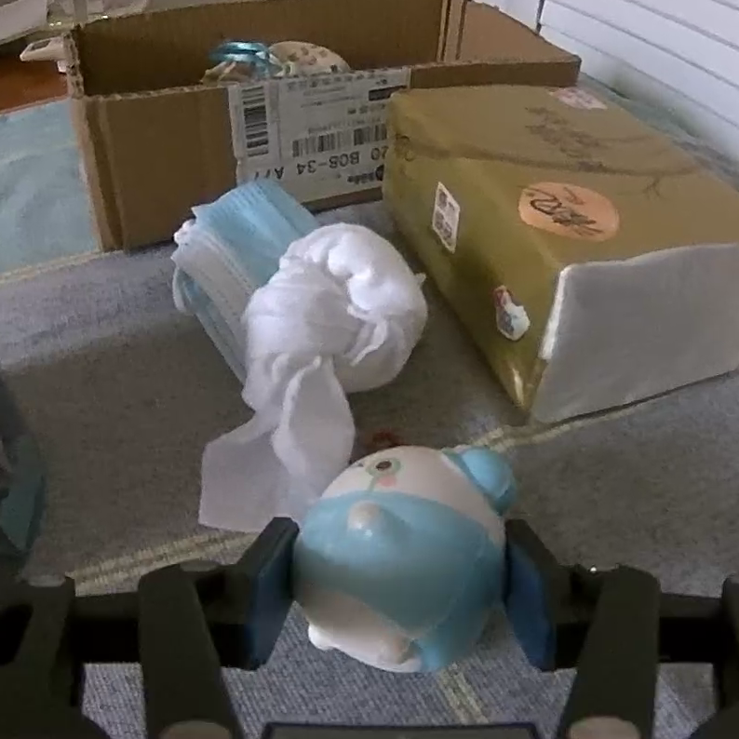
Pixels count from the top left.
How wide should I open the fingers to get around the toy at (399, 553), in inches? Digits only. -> 1.6
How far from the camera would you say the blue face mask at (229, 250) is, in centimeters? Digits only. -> 21.7
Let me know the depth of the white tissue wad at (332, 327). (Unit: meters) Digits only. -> 0.175
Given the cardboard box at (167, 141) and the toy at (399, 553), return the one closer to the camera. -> toy
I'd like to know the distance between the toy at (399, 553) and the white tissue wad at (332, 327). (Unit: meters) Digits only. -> 0.072
